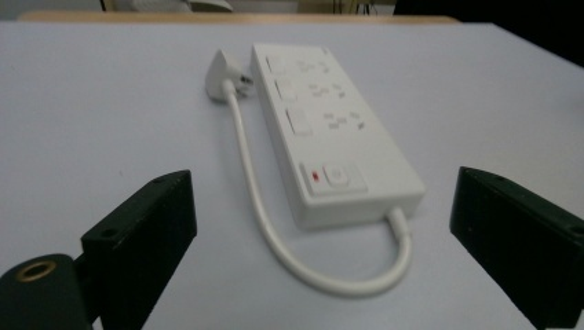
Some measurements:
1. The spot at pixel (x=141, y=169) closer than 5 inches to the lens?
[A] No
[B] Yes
[A] No
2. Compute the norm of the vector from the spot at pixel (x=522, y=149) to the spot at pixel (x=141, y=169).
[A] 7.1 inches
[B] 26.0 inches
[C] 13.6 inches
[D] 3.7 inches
[C] 13.6 inches
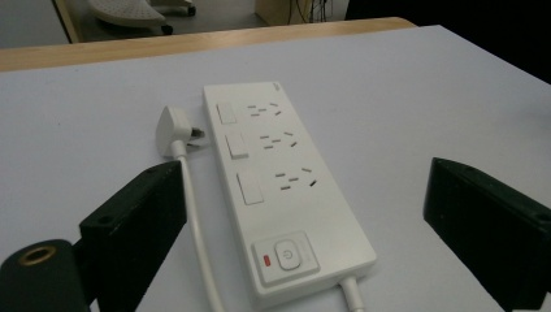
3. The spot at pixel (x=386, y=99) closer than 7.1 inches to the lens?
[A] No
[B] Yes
[A] No
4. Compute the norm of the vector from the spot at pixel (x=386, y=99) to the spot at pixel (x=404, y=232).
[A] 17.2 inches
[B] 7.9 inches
[B] 7.9 inches
